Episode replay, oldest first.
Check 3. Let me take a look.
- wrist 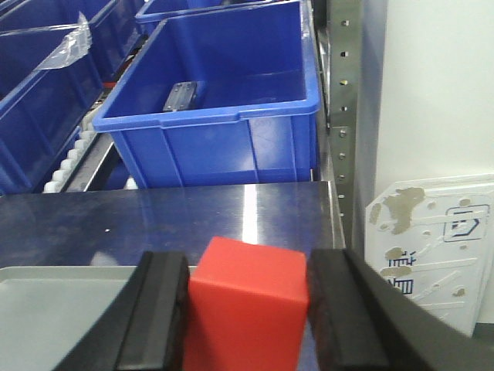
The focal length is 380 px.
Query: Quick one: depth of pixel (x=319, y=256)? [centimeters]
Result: 10.5
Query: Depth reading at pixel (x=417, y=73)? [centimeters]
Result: 72.2
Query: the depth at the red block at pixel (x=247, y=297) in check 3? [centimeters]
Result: 9.9
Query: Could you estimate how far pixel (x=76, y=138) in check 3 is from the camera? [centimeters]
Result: 91.2
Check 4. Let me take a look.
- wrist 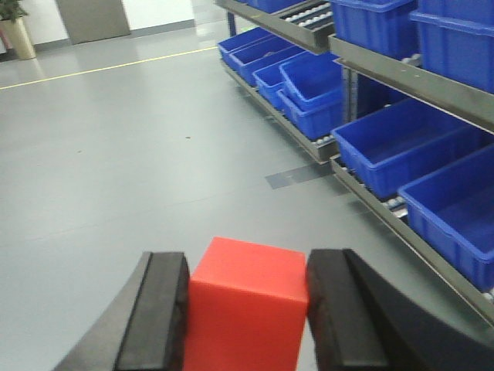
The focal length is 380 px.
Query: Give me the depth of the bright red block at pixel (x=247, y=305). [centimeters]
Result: 10.8
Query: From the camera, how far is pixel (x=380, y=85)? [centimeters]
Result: 178.6
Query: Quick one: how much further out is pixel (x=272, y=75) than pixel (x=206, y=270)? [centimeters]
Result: 224.7
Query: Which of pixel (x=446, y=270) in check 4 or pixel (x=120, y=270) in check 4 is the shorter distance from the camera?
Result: pixel (x=446, y=270) in check 4
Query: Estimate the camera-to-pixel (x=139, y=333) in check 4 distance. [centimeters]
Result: 8.4
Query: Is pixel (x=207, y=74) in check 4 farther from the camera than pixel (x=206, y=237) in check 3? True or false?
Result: true
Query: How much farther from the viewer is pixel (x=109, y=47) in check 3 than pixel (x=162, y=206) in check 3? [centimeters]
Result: 46.4
